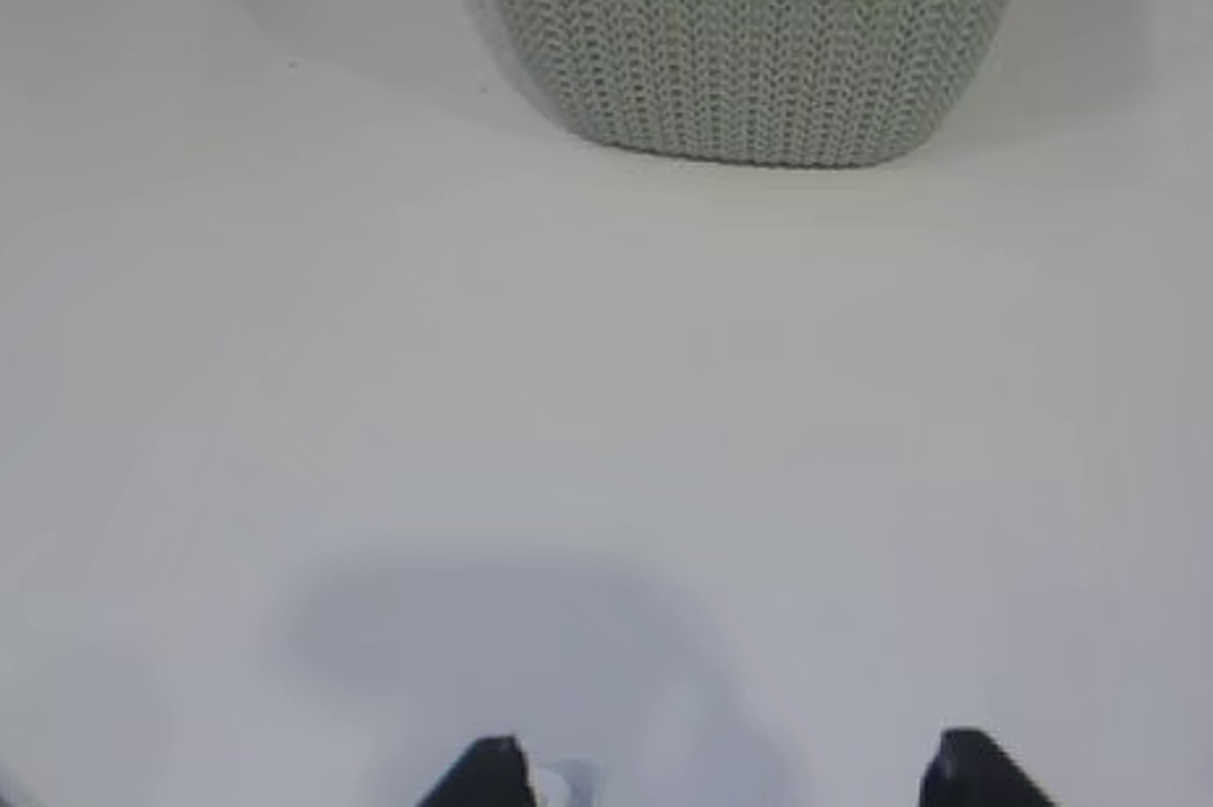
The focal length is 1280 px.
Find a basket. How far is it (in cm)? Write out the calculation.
Pixel: (719, 66)
Endpoints: (514, 44), (989, 44)
Apparent size = 989 - 514 = 475 px
True size: about 12.9 cm
Distance from the camera = focal length * true size / apparent size = 1280 * 12.9 / 475 = 34.8 cm
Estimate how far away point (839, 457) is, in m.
0.333
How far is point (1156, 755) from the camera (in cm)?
29.6
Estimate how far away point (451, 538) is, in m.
0.320
